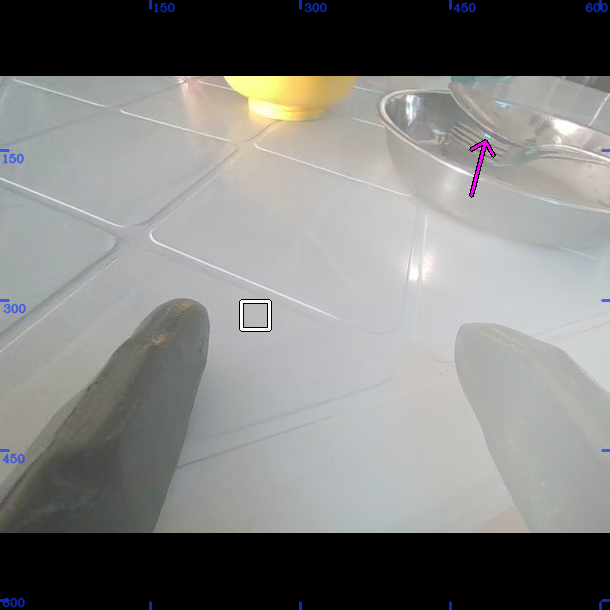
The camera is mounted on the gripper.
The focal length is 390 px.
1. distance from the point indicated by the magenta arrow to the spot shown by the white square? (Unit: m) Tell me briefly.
Around 0.194 m.
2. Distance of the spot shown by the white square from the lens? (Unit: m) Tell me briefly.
Roughly 0.129 m from the viewpoint.
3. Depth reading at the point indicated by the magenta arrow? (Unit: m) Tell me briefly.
About 0.234 m.
